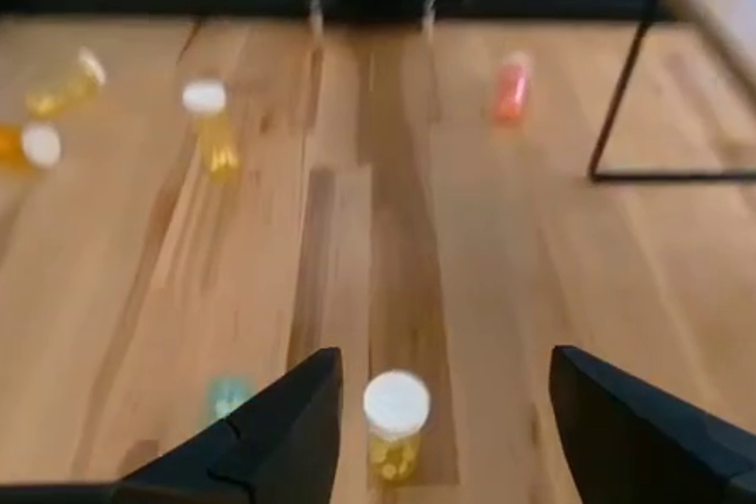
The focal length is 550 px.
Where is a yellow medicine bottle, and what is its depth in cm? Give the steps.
Pixel: (398, 394)
Edges: (369, 427), (421, 427)
Apparent size = 421 - 369 = 52 px
Physical size ≈ 2.0 cm
Depth = focal length * physical size / apparent size = 550 * 2.0 / 52 = 21.2 cm
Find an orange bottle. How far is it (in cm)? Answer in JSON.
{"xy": [514, 73], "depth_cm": 45.4}
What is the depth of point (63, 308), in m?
0.316
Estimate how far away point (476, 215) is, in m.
0.375
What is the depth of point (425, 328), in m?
0.315
